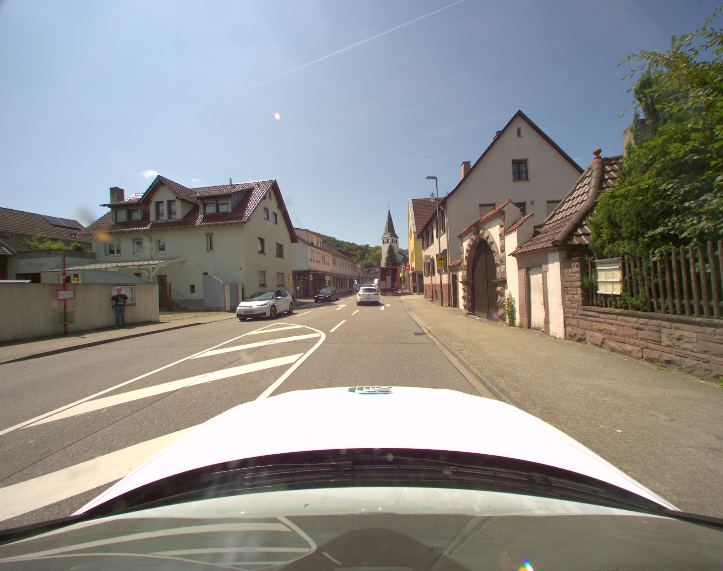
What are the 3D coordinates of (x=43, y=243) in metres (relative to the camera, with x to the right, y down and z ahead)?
(-29.00, -3.58, 24.28)

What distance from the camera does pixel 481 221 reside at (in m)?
10.9

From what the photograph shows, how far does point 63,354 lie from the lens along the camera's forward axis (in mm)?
7104

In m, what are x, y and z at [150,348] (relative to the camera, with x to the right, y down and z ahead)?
(-5.97, 1.77, 7.47)

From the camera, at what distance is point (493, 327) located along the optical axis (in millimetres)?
8798

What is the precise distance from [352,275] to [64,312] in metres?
52.6

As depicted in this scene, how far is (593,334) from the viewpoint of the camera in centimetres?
549

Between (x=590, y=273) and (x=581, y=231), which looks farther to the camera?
(x=581, y=231)

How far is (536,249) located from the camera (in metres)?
6.98

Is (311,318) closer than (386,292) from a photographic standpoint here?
Yes

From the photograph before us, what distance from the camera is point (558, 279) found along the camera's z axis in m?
6.43

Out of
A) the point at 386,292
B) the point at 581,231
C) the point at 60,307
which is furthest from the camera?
the point at 386,292

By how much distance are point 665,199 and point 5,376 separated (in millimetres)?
12173

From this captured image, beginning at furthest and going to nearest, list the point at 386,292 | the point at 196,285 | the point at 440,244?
the point at 386,292
the point at 196,285
the point at 440,244

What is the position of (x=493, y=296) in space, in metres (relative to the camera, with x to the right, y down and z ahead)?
(5.25, 0.53, 11.22)

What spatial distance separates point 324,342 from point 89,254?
1087 inches

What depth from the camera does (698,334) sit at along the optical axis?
368 cm

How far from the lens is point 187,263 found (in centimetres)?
2216

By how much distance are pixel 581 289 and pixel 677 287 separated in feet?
5.79

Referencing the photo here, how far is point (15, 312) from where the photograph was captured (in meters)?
9.04

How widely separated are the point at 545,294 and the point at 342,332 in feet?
19.2

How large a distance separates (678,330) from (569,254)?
274 cm

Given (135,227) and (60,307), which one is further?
(135,227)
